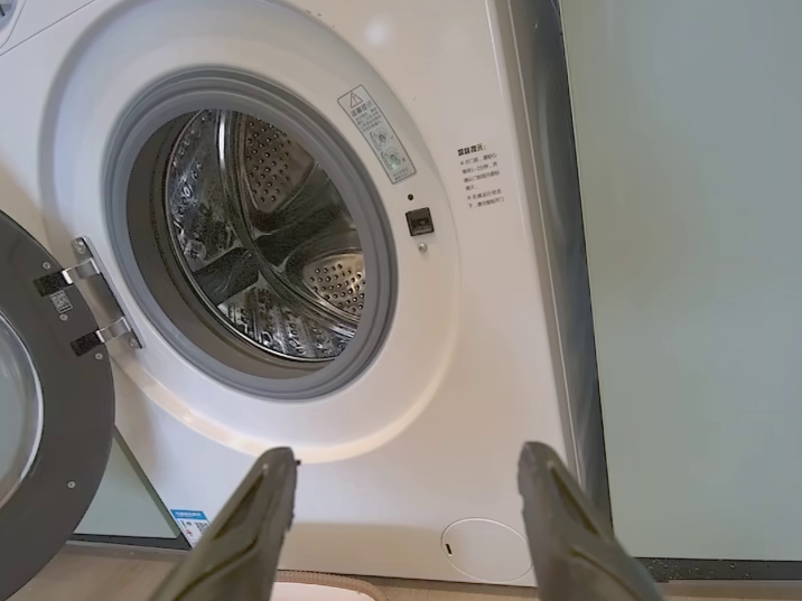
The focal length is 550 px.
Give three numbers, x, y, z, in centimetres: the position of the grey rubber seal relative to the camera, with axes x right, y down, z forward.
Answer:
(-16.6, 0.0, 64.9)
